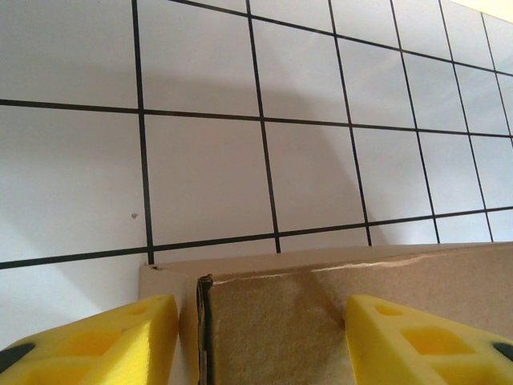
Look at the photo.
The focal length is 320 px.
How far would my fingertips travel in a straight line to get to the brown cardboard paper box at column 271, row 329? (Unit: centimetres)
It's 1.2 centimetres.
